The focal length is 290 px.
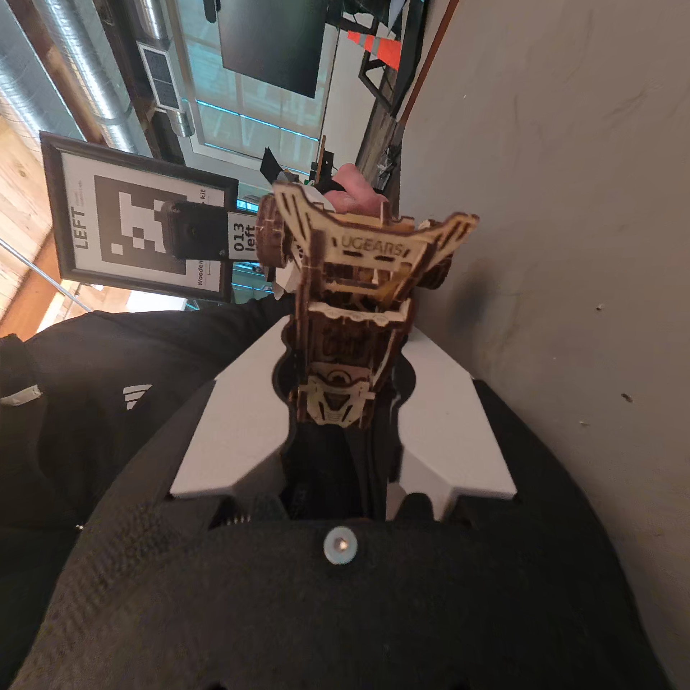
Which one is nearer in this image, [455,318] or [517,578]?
[517,578]

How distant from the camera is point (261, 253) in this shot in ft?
0.427

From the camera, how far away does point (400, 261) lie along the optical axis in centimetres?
9.5

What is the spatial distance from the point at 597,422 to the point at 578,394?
0.011 meters

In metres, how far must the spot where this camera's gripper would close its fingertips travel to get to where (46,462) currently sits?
0.309

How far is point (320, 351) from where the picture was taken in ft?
0.397

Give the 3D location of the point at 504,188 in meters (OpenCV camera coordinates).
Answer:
(0.086, -0.085, 0.156)

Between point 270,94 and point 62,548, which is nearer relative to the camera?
point 62,548

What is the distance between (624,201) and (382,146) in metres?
4.234

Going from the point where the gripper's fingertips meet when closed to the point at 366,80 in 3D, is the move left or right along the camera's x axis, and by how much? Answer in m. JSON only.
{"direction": "right", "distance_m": 0.219}

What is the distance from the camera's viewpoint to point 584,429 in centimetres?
9.5

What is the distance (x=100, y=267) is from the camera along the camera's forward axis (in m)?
0.568

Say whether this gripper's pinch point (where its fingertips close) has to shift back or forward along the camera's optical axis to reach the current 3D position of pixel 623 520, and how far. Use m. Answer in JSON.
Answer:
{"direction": "back", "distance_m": 0.072}

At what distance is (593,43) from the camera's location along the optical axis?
11.8 cm

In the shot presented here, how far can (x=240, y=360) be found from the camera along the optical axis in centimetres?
10.0

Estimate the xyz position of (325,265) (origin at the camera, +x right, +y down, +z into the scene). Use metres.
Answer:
(-0.007, -0.028, 0.102)

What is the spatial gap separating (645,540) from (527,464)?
44 mm

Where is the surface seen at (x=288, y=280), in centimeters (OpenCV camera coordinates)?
(-3.6, -4.1, 18.4)

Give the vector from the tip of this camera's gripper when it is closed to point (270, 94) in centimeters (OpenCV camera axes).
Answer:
(-113.2, -376.5, 422.0)

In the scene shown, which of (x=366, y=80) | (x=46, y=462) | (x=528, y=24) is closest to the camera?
(x=528, y=24)

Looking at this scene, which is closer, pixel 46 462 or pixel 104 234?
pixel 46 462

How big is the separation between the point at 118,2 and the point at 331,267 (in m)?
5.349

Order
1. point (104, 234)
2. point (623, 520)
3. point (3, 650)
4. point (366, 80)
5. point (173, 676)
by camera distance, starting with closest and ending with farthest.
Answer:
point (173, 676), point (623, 520), point (3, 650), point (104, 234), point (366, 80)

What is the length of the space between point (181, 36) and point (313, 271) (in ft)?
19.726

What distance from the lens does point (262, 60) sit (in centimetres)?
290.0

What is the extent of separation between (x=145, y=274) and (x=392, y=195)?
2752 mm

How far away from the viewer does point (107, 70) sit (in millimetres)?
2625
